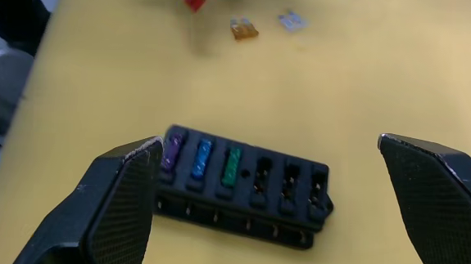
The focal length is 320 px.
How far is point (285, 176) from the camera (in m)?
0.172
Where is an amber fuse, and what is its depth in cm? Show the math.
Location: (243, 29)
Edge pixels: (231, 30), (254, 26)
Span in pixels = sqrt((254 - 231)^2 + (30 - 26)^2) = 23 px
Real span ≈ 1.8 cm
Distance = focal length * real span / span in pixels = 320 * 1.8 / 23 = 25.0 cm
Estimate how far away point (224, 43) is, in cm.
23.7
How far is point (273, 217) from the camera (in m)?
0.159
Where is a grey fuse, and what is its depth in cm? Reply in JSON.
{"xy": [292, 20], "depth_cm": 25.8}
